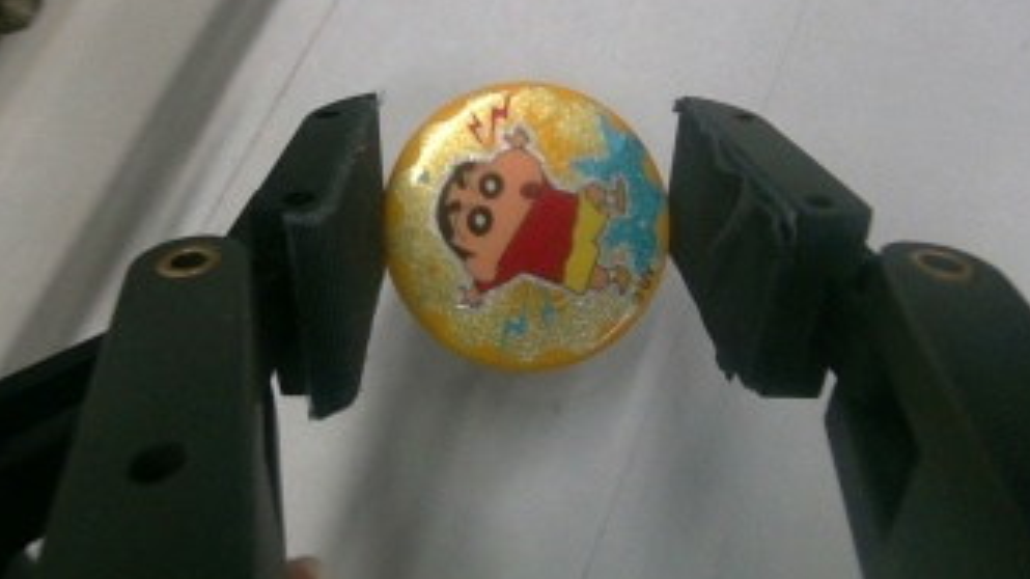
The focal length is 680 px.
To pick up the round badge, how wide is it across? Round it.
4 cm
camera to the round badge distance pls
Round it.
9 cm
